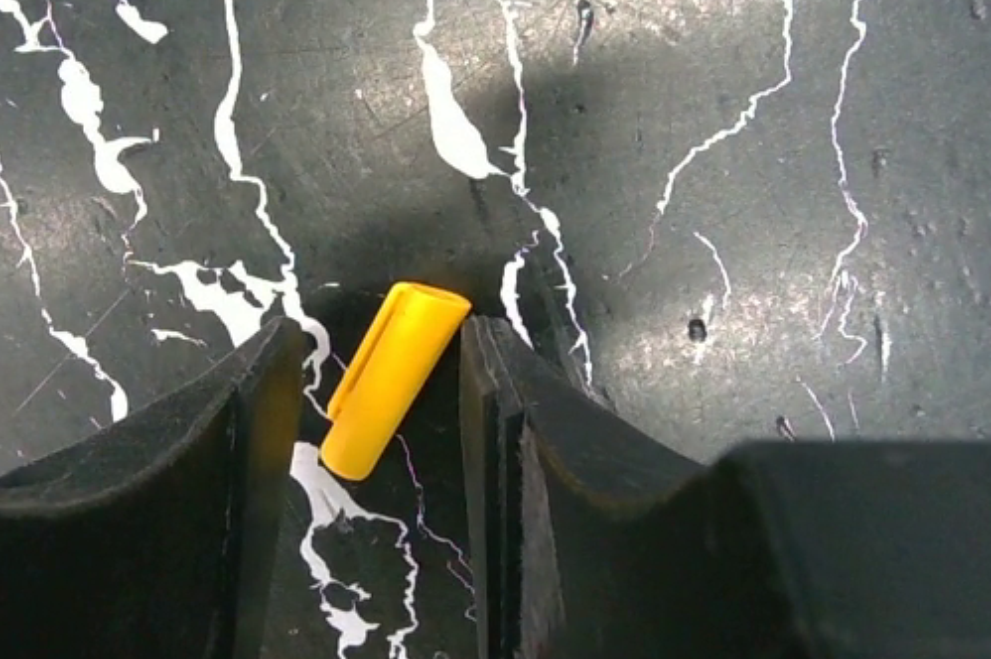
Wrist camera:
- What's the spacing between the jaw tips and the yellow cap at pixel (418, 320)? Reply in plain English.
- I estimate 0.9 cm.
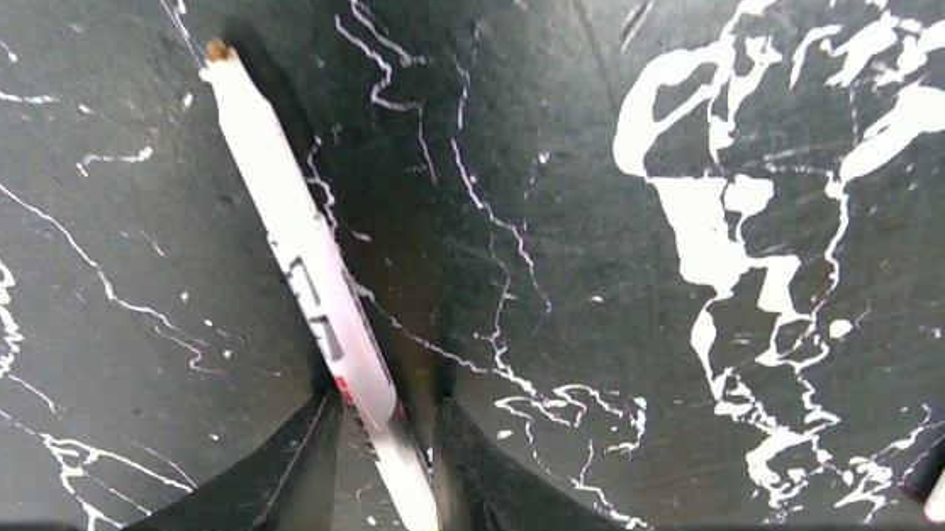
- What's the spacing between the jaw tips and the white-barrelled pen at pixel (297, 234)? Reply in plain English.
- I estimate 5.2 cm.
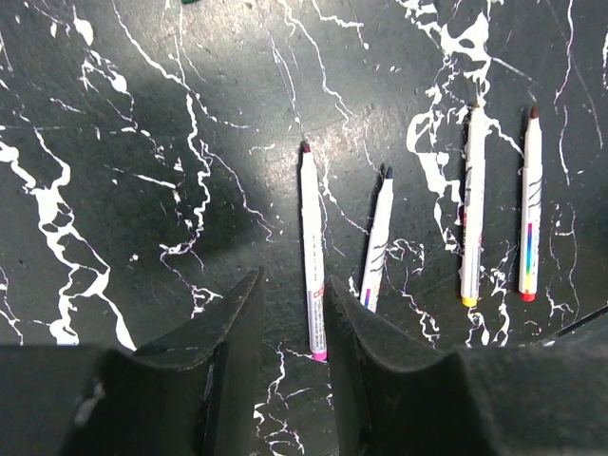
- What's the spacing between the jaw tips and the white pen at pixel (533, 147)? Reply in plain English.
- I estimate 16.8 cm.
